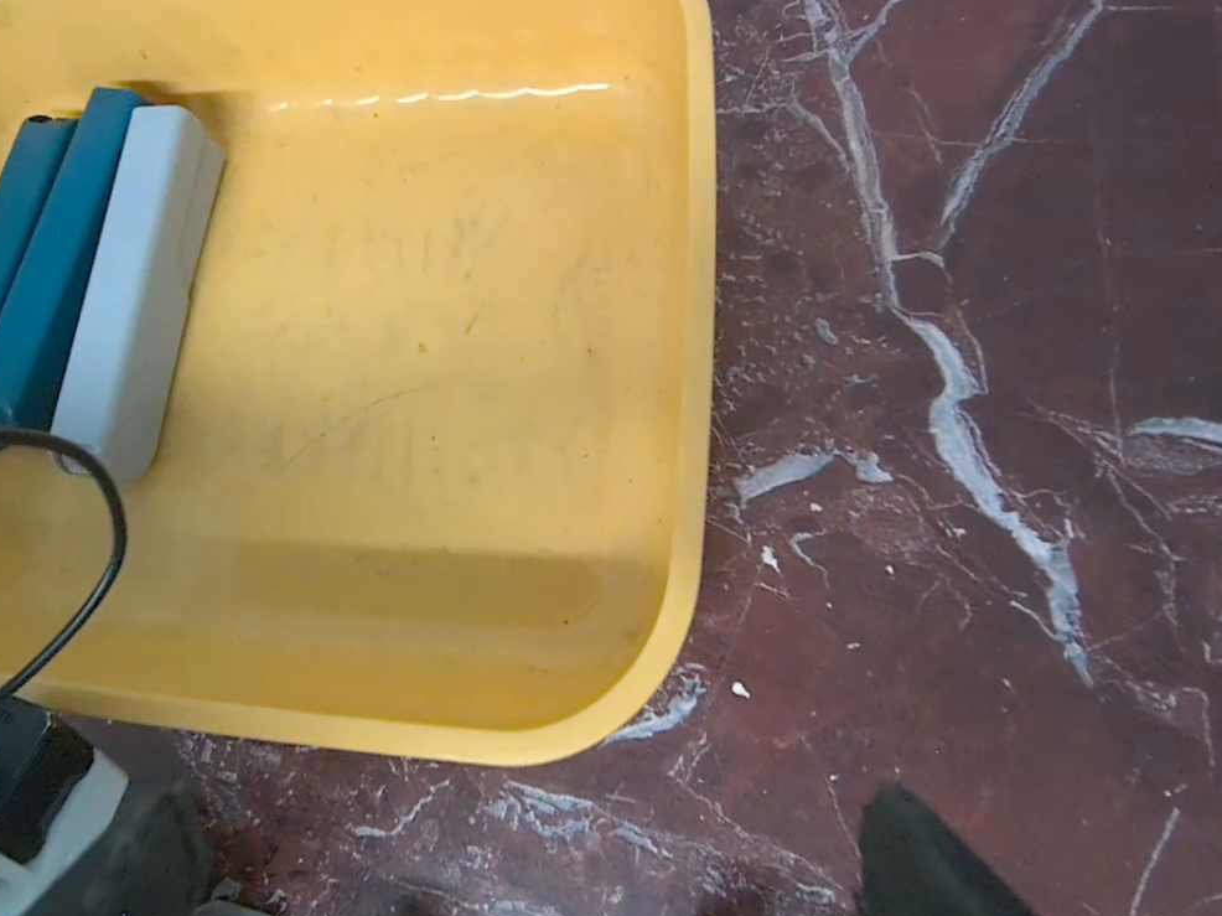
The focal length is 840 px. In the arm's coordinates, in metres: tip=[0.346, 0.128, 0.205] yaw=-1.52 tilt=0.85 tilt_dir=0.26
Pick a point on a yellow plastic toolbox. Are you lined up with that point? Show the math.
Yellow plastic toolbox: at (418, 498)
Where the gripper would land if lowered vertically: (656, 746)
Offset right in the image ~ -0.083 m
Offset up in the image ~ 0.077 m
Image right, in the arm's axes = (cos(yaw), sin(yaw)) = (cos(-1.52), sin(-1.52)) = (0.051, -0.999)
Image up, in the arm's axes = (-sin(yaw), cos(yaw)) = (0.999, 0.051)
Move = offset right * image right + offset up * image up = -0.083 * (0.051, -0.999) + 0.077 * (0.999, 0.051) = (0.073, 0.087) m
Goal = tip + move = (0.346, 0.128) + (0.073, 0.087) = (0.419, 0.215) m
Length of the move = sqrt(0.073**2 + 0.087**2) = 0.114 m
Lined up (within 0.02 m)? 0.114 >= 0.02, so no
